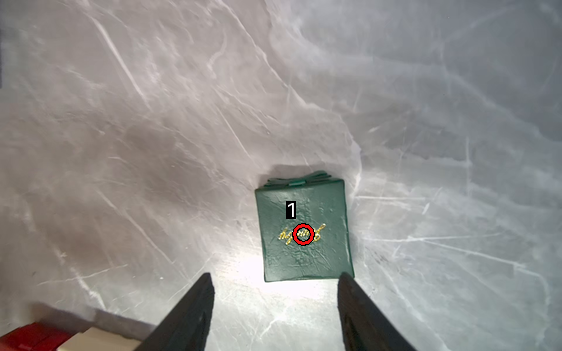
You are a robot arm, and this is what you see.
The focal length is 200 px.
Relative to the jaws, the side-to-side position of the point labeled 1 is 26 mm right.
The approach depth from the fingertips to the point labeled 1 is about 81 mm.
